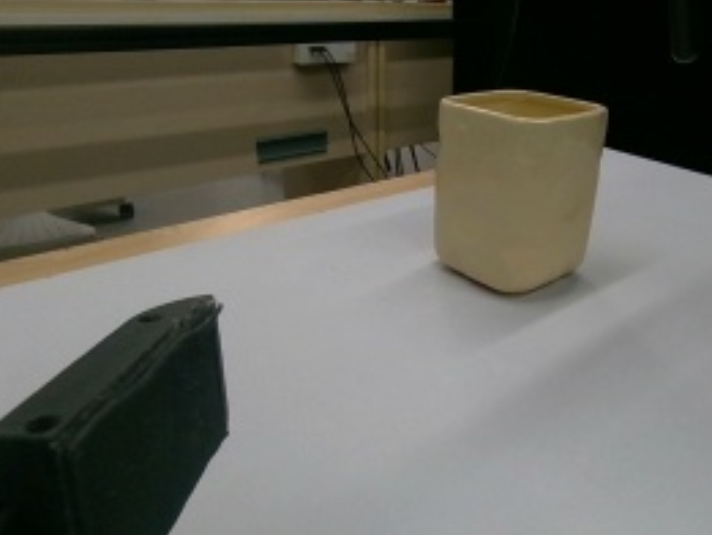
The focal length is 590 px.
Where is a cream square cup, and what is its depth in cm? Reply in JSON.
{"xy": [525, 186], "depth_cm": 33.1}
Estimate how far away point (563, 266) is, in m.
0.381
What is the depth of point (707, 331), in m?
0.341
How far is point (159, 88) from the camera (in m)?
1.328
